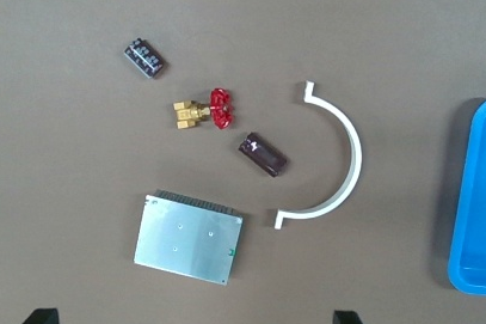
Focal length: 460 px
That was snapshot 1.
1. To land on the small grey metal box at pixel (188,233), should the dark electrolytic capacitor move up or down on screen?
down
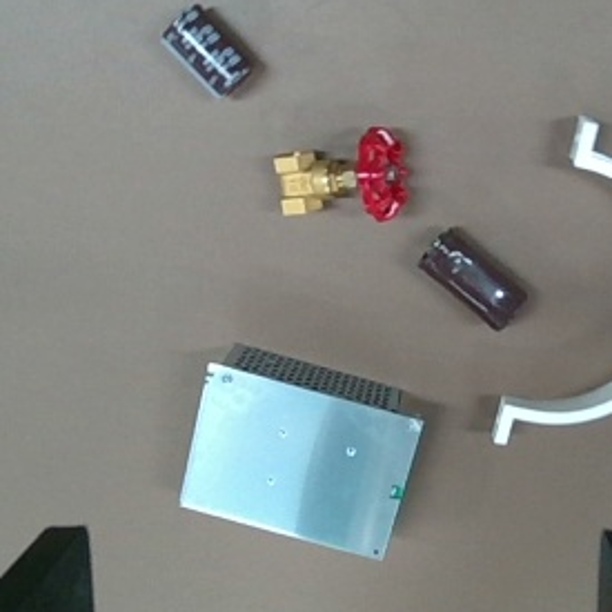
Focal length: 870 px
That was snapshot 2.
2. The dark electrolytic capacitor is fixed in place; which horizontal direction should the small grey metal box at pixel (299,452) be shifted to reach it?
right
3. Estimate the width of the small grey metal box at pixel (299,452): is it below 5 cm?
no
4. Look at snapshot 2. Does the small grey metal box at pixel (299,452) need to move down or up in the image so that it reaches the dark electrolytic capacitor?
up
